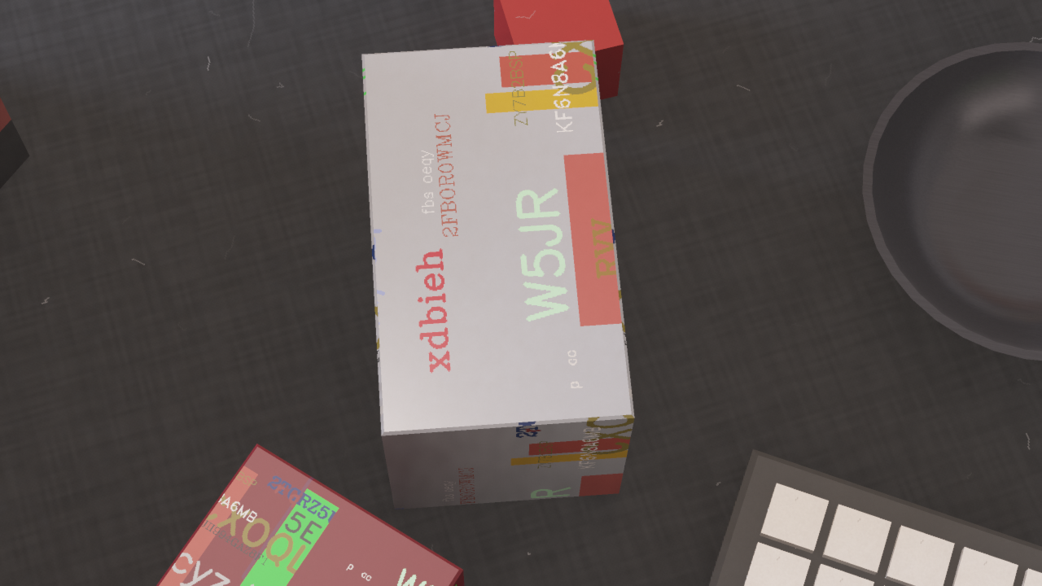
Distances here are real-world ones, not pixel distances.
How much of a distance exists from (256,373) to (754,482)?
157 mm

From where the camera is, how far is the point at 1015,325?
0.579 metres

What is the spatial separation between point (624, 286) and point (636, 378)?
0.103 ft

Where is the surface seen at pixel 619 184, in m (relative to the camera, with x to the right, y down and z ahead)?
(0.032, -0.035, 0.605)

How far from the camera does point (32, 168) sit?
605 mm

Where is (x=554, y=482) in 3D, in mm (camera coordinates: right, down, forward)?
(10, 56, 548)

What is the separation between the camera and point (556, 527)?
560mm

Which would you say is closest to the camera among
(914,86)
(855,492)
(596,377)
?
(596,377)

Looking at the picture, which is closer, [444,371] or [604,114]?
[444,371]

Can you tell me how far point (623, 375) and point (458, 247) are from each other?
0.059 meters

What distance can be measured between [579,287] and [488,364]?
0.034 m

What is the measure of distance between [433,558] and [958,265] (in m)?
0.220

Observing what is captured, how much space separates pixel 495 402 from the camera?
500 mm

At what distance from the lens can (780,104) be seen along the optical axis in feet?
2.026

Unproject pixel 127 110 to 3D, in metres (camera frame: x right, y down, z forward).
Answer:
(-0.130, -0.060, 0.614)

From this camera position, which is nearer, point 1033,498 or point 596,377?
point 596,377

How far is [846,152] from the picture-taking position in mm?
611

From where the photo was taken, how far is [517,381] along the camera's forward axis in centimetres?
50.3

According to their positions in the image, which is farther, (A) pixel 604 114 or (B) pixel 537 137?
(A) pixel 604 114

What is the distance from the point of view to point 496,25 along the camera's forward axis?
616mm

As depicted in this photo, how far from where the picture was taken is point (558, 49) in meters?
0.543

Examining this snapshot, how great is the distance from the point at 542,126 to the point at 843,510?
143 millimetres

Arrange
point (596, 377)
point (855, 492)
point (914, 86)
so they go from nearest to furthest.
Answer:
point (596, 377) → point (855, 492) → point (914, 86)
